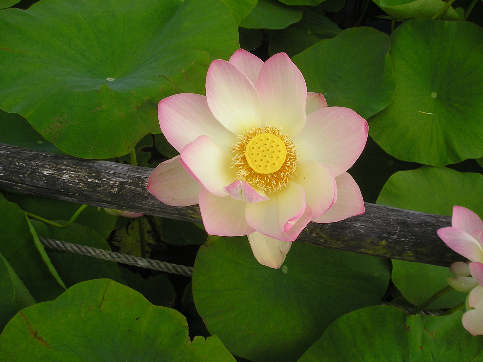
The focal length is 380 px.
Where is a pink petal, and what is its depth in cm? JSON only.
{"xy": [282, 94], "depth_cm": 33.1}
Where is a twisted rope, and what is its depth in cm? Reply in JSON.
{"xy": [116, 256], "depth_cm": 45.6}
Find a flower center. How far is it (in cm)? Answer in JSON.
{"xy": [265, 158], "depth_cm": 32.9}
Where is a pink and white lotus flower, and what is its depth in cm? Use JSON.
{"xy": [259, 154], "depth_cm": 33.1}
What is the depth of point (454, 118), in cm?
52.3
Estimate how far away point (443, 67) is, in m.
0.530
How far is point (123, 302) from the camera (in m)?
0.354
